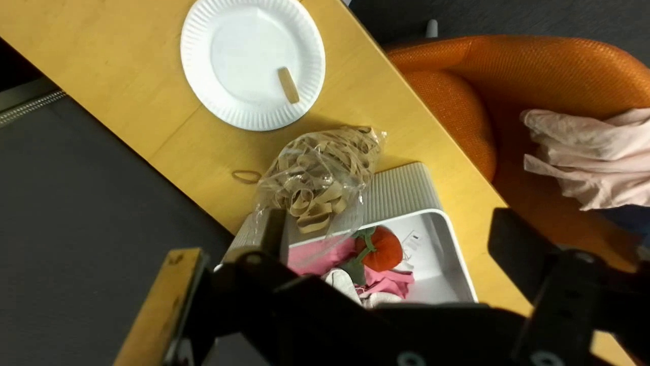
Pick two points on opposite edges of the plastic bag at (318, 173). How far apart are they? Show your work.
Real size ~ 15.2 cm
Edges: (310, 237), (325, 131)
Size in the image = sqrt((325 - 310)**2 + (237 - 131)**2) = 107 px
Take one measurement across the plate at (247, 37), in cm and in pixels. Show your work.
Real size ~ 22.4 cm
Edges: (183, 65), (324, 65)
Size in the image = 324 - 183 = 141 px
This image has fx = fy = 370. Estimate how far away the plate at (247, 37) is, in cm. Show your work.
Distance from the camera = focal length * real size / size in the image = 370 * 22.4 / 141 = 58.8 cm
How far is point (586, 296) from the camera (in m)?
0.096
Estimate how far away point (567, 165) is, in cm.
64.5
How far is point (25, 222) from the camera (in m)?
0.555
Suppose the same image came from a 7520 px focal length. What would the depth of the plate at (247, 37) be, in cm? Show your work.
Distance from the camera = focal length * real size / size in the image = 7520 * 22.4 / 141 = 1194.7 cm
